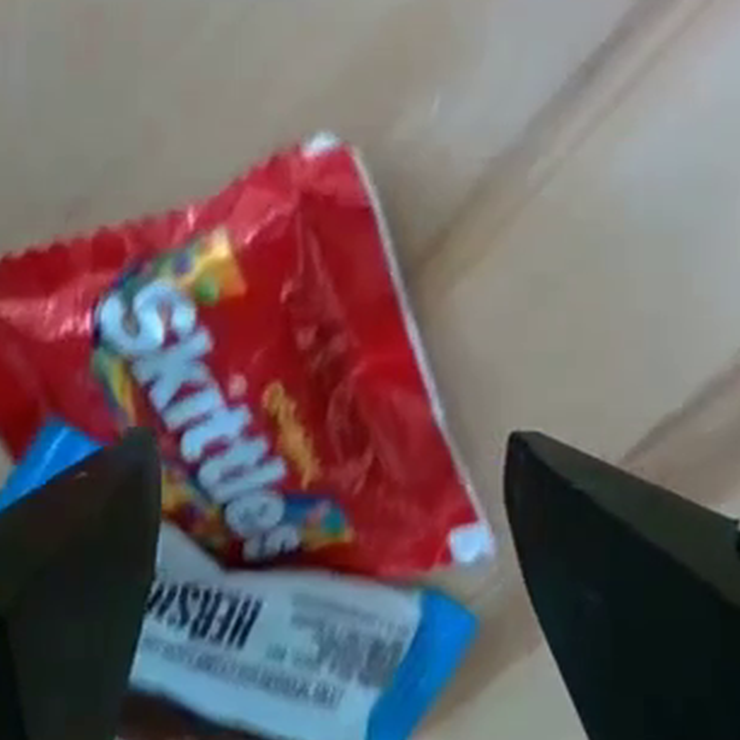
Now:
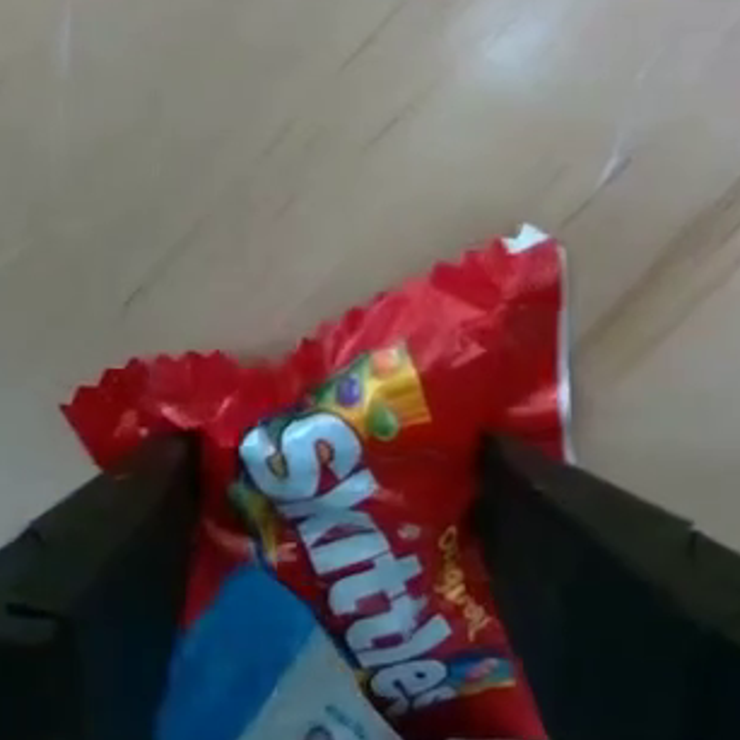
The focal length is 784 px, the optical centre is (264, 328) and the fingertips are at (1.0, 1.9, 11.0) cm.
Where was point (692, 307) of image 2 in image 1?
[513, 216]
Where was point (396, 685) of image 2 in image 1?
[245, 518]
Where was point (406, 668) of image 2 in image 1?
[251, 499]
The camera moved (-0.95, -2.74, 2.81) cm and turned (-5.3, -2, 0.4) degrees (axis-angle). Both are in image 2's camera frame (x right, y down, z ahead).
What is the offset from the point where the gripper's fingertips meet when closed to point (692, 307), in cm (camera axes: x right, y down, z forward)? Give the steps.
In image 1: (513, 216)
Lens distortion: small
With the camera's turn undone = (513, 216) rotated by (5.3, 2, -0.4) degrees = (547, 137)
Shift in y = 137 − 307 = -170 px
Pixels from centre = 137 − 328 = -191 px
Depth = (focal length × move down − pixels from centre × move ahead) / shift = (784 × (-2.74) − (-191) × 2.81) / (-170) = (-2148.16 − (-536.71)) / (-170) = -1611.45 / (-170) = 9.5 cm
Right of the camera = (x − centre x) × depth / focal length = (692 − 264) × 9.5 / 784 = 5.2 cm
Down from the camera = (y − centre y) × depth / focal length = (307 − 328) × 9.5 / 784 = -0.3 cm
From the fingertips = (right, down, depth) − fingertips = (5.2, -0.3, 9.5) − (1.0, 1.9, 11.0) = (4.2, -2.2, -1.5) cm
Between the fingers? no
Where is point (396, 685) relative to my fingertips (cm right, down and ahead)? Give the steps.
In image 1: (245, 518)
Lens distortion: small
With the camera's turn undone = (245, 518) rotated by (5.3, 2, -0.4) degrees = (274, 443)
Shift in y = 443 − 685 = -242 px
Pixels from centre = 443 − 328 = 115 px
Depth = (focal length × move down − pixels from centre × move ahead) / shift = (784 × (-2.74) − 115 × 2.81) / (-242) = (-2148.16 − 323.15) / (-242) = -2471.31 / (-242) = 10.2 cm
Right of the camera = (x − centre x) × depth / focal length = (396 − 264) × 10.2 / 784 = 1.7 cm
Down from the camera = (y − centre y) × depth / focal length = (685 − 328) × 10.2 / 784 = 4.6 cm
From the fingertips = (right, down, depth) − fingertips = (1.7, 4.6, 10.2) − (1.0, 1.9, 11.0) = (0.7, 2.7, -0.8) cm
Between the fingers? no
